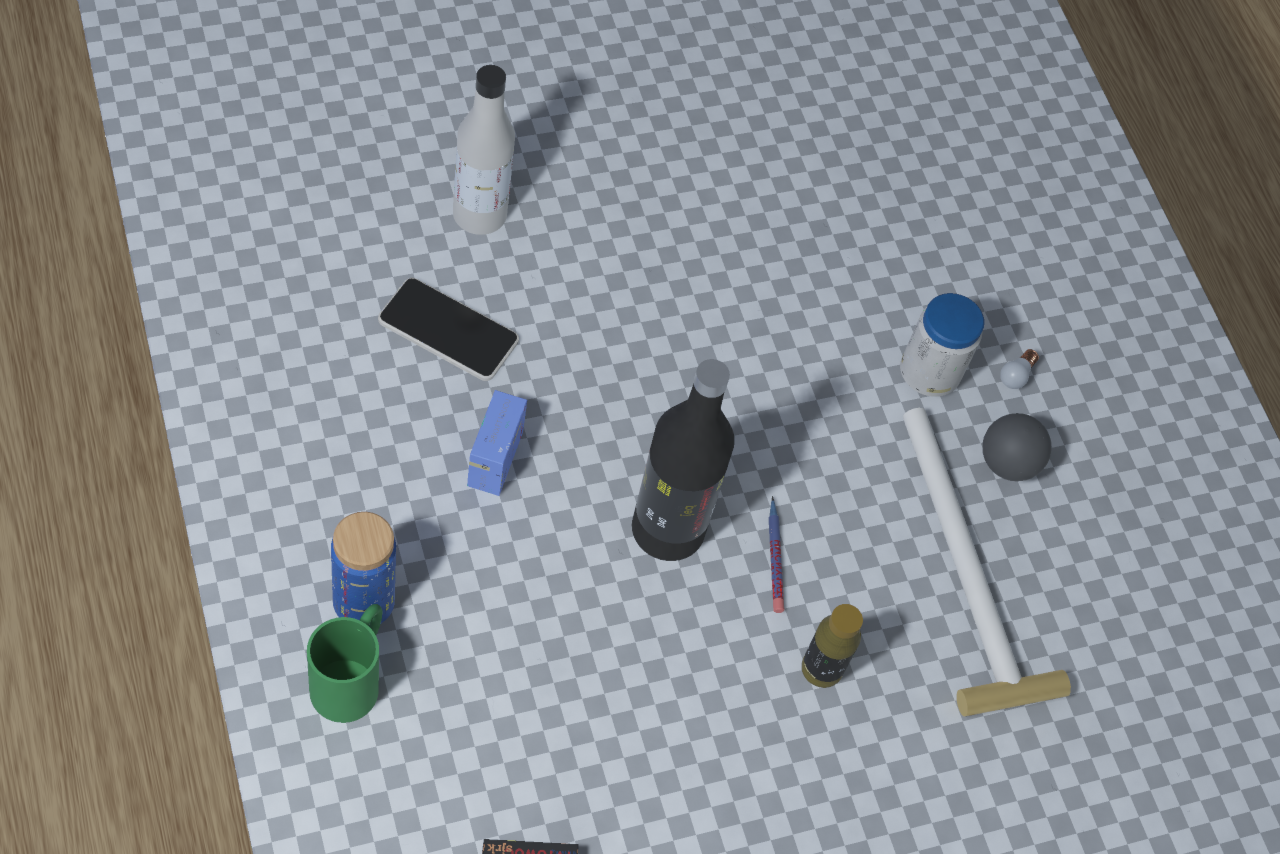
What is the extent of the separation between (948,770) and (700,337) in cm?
53.5

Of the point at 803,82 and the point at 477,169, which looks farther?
the point at 803,82

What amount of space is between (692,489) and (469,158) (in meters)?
0.452

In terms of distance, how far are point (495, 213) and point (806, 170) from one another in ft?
1.228

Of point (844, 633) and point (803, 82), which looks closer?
point (844, 633)

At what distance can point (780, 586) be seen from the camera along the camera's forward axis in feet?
6.507

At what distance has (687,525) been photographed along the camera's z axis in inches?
75.93

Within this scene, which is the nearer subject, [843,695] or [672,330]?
[843,695]

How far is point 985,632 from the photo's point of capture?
197.4cm

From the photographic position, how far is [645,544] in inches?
78.12

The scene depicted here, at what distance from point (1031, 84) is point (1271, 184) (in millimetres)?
1355

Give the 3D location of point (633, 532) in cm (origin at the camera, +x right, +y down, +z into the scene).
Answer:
(-0.7, 10.7, 200.1)

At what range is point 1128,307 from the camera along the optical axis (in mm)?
2223

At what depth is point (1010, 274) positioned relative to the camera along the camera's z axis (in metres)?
2.226

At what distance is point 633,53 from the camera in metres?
2.323

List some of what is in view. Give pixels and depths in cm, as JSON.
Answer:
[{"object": "bottle", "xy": [484, 157], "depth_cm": 204.9}, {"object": "mug", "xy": [345, 660], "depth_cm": 189.5}]

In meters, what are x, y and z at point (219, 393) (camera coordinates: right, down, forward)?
(-0.432, -0.034, 2.029)

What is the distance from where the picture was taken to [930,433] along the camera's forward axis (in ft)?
6.821
